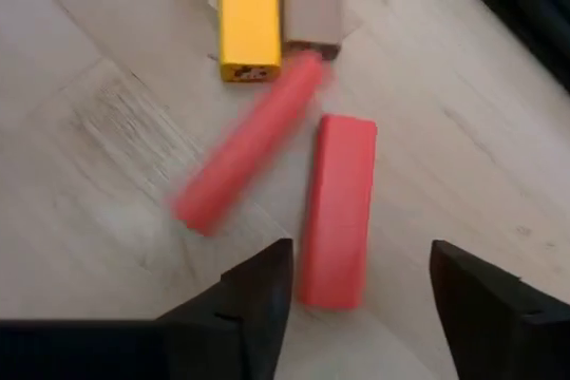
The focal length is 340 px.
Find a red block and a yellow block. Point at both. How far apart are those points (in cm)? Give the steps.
Red block: at (335, 239), depth: about 13.2 cm
Yellow block: at (250, 57), depth: about 13.5 cm
Gap in the image plane: about 7.9 cm
Depth gap = 13.5 - 13.2 = 0.3 cm
Straight-line distance = sqrt(gap in the image plane^2 + depth gap^2) = sqrt(7.9^2 + 0.3^2) = 7.9 cm
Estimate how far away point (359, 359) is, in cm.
14.0
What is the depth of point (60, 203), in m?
0.126
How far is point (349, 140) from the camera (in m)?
0.138
